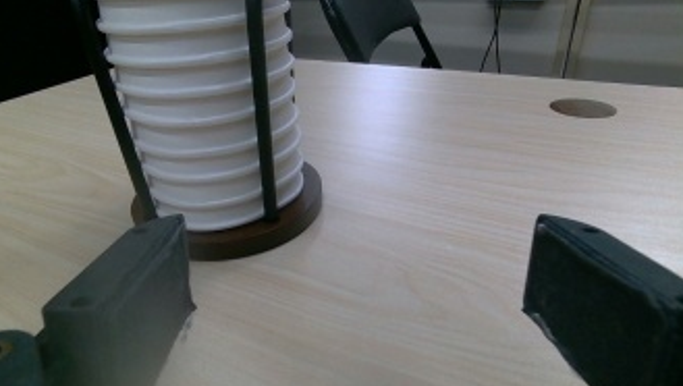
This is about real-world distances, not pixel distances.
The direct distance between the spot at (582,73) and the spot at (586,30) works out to 130 millimetres.
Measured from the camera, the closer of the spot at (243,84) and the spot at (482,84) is the spot at (243,84).
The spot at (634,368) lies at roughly 72 millimetres from the camera.
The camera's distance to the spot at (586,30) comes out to 1412 millimetres.
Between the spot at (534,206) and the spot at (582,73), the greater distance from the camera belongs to the spot at (582,73).
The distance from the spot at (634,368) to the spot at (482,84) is 413 millimetres.
